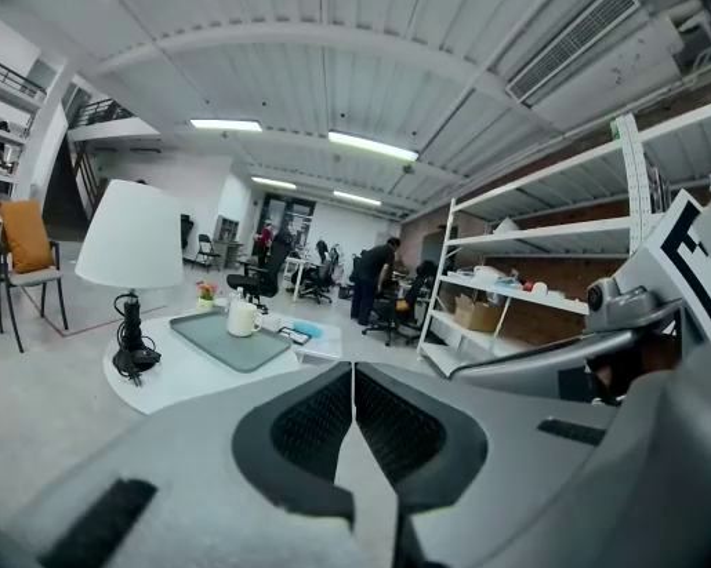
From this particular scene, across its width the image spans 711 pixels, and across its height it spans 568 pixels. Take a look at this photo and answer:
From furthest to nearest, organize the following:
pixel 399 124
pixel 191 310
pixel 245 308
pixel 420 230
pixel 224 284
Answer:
pixel 420 230
pixel 224 284
pixel 399 124
pixel 191 310
pixel 245 308

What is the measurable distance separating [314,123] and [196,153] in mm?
3545

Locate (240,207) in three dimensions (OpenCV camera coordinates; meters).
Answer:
(-3.118, -2.036, 4.967)

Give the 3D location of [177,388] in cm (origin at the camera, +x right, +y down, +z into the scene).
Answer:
(-33.9, 21.1, 31.1)

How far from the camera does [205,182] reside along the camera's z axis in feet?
12.95

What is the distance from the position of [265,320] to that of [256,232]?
4784mm

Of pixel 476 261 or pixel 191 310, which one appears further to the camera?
pixel 476 261

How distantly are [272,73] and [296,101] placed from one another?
53.5cm

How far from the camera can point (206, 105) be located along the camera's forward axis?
7.134ft

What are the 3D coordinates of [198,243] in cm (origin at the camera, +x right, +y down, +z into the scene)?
(-370.0, -88.7, 412.6)

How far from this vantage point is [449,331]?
9.476 ft

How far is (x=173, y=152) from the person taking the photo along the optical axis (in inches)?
140.91

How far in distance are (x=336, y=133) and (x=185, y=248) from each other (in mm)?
4338

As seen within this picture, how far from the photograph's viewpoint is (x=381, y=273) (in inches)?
130.67

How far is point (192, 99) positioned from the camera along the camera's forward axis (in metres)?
1.99

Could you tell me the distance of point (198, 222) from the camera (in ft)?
13.32

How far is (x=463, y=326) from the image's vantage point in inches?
70.62

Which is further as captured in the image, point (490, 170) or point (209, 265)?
point (209, 265)

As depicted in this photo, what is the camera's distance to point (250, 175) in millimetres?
4763

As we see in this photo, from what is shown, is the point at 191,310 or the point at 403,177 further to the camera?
the point at 403,177

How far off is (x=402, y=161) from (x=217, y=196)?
165.39 inches

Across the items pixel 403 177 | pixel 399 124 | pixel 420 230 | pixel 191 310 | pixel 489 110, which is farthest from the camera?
pixel 420 230

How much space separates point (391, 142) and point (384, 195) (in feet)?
7.56
